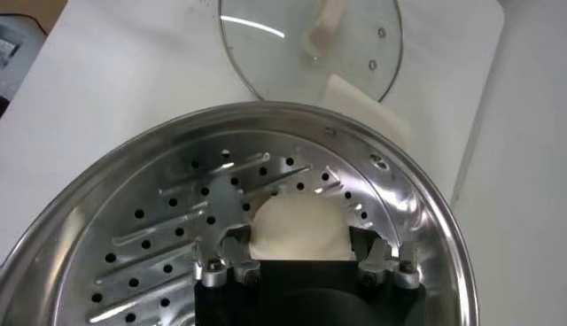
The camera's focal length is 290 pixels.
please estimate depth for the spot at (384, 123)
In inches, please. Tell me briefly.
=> It's about 8.5 inches away.
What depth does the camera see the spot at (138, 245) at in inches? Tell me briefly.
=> Estimated at 8.3 inches.
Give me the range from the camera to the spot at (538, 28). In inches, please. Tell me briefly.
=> About 18.8 inches from the camera.
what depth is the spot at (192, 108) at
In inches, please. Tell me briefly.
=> About 14.5 inches from the camera.
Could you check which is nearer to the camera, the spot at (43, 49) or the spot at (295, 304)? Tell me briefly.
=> The spot at (295, 304) is nearer.
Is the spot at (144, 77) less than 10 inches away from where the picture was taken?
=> no
